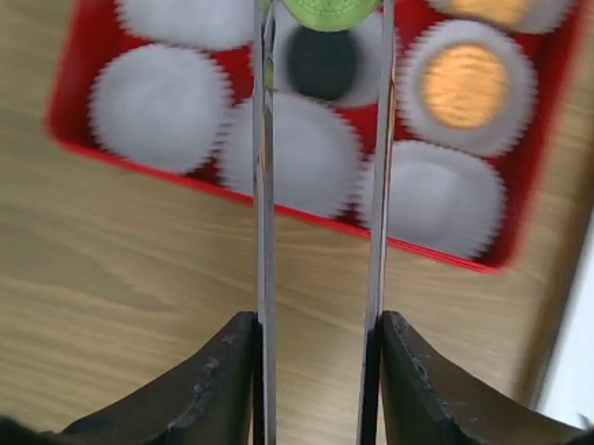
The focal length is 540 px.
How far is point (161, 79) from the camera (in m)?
0.306
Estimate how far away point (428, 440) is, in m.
0.080
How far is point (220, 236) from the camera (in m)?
0.326
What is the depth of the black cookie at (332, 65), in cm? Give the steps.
Real size ≈ 4.3 cm
Endpoints: (285, 60), (359, 69)
Apparent size = √((359 − 285)² + (69 − 60)²) = 75 px
Distance from the camera = focal length × real size ÷ apparent size = 540 × 4.3 ÷ 75 = 31.0 cm
